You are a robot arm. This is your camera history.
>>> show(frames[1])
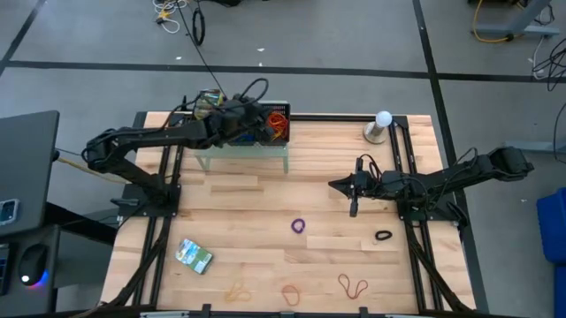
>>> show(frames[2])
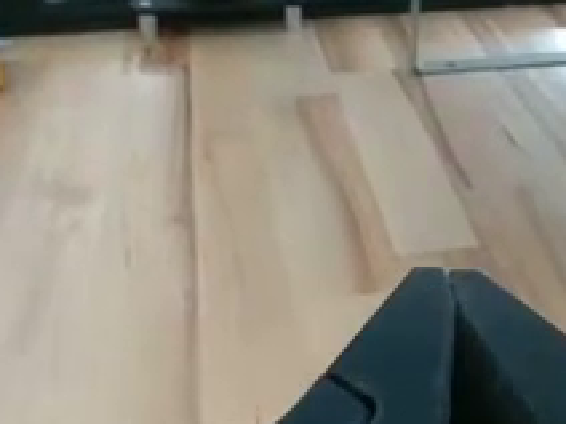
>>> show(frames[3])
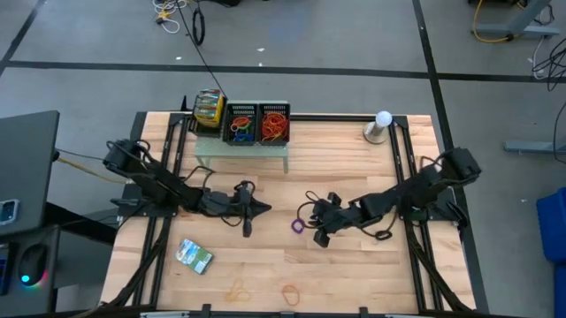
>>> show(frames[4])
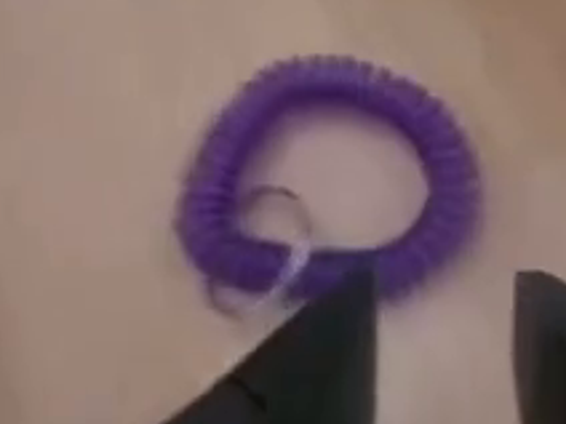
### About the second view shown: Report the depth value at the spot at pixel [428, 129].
51.0 cm

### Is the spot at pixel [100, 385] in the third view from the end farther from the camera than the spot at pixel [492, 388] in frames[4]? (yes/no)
Yes

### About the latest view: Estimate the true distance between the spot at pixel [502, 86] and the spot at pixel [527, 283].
6.9 cm

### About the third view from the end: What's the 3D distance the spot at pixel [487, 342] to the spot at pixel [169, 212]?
37.7 cm

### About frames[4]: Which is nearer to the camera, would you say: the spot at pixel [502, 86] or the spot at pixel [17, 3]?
The spot at pixel [502, 86]

